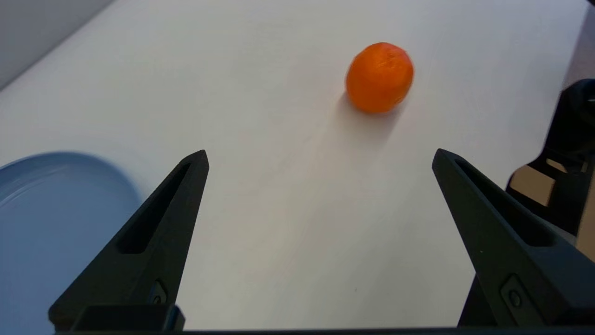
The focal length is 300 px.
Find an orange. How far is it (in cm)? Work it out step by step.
Pixel: (379, 79)
Opposite edges: (363, 110), (395, 45)
Span in the image = √((395 - 363)² + (110 - 45)²) = 72 px
Real span ≈ 7.7 cm
Depth = focal length · real span / span in the image = 300 · 7.7 / 72 = 32.1 cm
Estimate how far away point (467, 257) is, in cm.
31.0
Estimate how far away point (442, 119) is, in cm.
37.2
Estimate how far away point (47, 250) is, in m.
0.293
